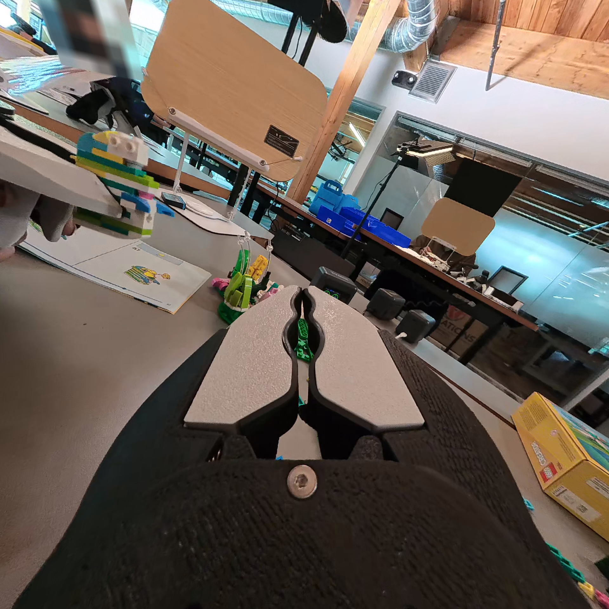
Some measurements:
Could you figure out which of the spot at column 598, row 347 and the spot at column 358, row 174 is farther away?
the spot at column 358, row 174

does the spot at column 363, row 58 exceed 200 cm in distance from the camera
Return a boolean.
true

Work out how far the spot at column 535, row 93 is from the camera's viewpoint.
about 284 cm

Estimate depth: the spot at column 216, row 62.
about 51 cm

